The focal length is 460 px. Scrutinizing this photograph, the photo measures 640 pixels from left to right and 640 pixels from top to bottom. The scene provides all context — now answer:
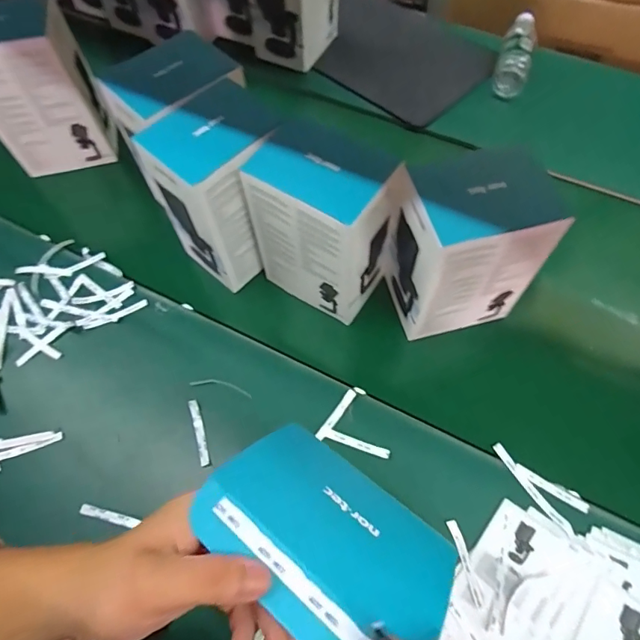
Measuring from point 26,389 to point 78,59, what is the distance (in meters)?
0.523

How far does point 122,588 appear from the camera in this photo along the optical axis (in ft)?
0.757

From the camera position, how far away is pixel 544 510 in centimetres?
54.8

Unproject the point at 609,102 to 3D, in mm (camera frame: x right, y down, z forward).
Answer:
(600, -450, 916)

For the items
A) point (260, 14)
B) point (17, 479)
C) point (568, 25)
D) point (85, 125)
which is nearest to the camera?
point (17, 479)

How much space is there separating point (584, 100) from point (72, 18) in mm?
1169

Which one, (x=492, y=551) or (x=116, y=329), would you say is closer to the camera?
(x=492, y=551)

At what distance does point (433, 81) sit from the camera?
0.961m

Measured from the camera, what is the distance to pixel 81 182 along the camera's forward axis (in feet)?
3.444

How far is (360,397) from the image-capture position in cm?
61.5

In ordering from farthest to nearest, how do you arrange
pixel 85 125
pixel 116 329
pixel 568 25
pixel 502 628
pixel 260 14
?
pixel 568 25, pixel 260 14, pixel 85 125, pixel 116 329, pixel 502 628

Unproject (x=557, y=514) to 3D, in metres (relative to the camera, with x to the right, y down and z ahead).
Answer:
(0.278, 0.225, 0.543)

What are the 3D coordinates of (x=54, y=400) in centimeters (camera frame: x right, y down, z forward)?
(-35.0, 10.5, 63.2)

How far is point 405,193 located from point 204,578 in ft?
1.447

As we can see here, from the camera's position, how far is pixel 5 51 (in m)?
0.634

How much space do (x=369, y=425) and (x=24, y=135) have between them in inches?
27.99

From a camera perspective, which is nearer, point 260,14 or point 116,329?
point 116,329

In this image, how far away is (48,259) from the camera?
732 mm

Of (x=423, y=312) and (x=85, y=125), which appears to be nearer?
(x=423, y=312)

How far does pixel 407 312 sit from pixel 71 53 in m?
0.668

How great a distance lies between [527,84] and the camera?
35.29 inches

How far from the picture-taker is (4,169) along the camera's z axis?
1.212 m

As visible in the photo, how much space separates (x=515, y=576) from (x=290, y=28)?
3.076 feet
